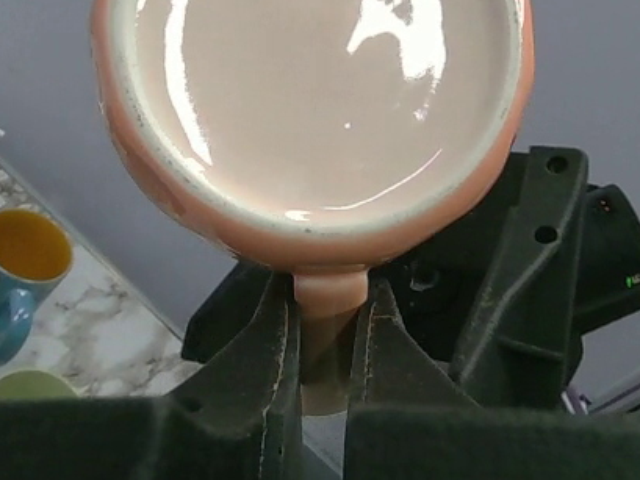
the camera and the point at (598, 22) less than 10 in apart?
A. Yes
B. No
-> B. No
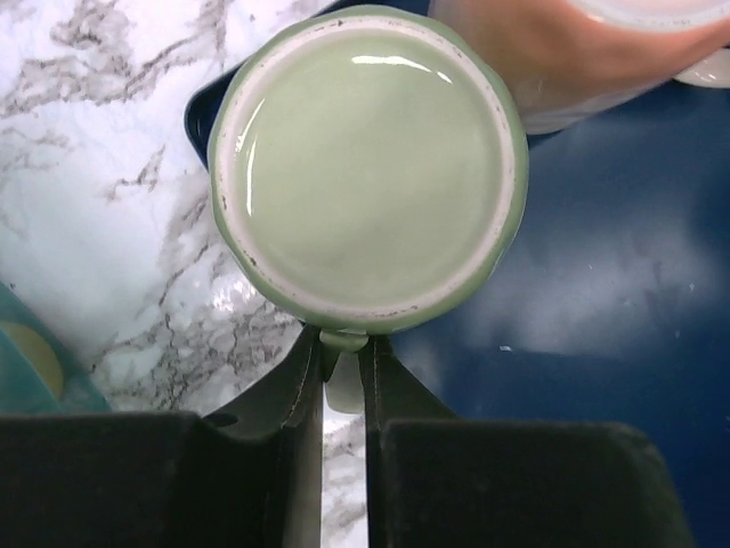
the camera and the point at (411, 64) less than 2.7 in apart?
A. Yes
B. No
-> B. No
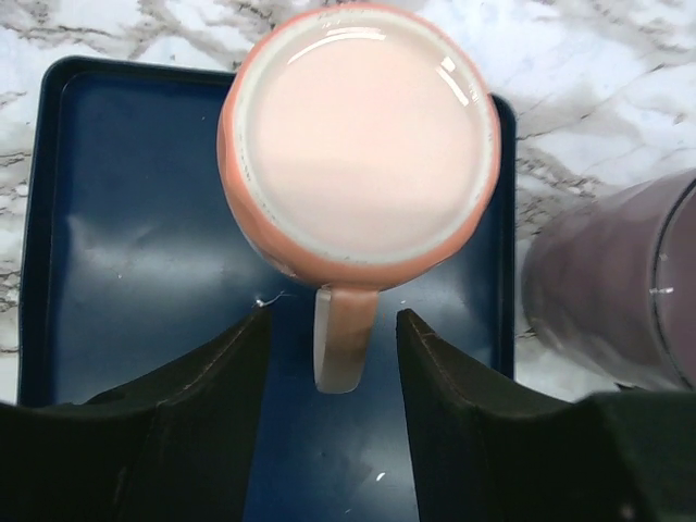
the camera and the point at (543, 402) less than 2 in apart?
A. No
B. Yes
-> A. No
